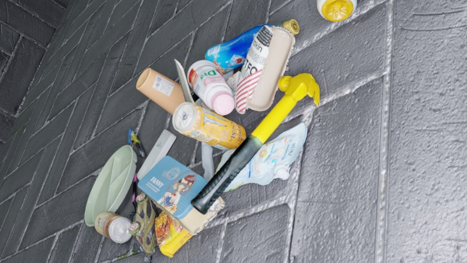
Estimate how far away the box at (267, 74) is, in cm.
104.7
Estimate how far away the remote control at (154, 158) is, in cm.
138.3
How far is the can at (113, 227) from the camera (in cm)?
133.9
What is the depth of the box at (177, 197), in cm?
106.7
